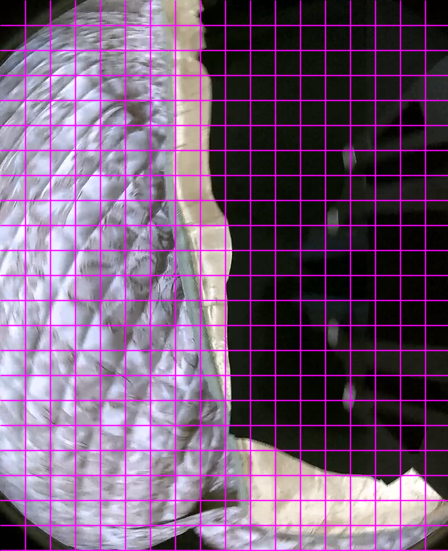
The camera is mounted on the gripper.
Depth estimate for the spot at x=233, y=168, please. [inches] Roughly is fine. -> That's 4 inches.
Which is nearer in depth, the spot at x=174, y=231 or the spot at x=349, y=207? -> The spot at x=349, y=207 is nearer the lens.
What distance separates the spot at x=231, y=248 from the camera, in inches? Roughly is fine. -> The depth is 5 inches.
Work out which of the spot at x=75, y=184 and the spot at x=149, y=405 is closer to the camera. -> The spot at x=75, y=184 is closer.
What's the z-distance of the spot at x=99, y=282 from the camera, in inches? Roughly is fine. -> Maybe 5 inches.
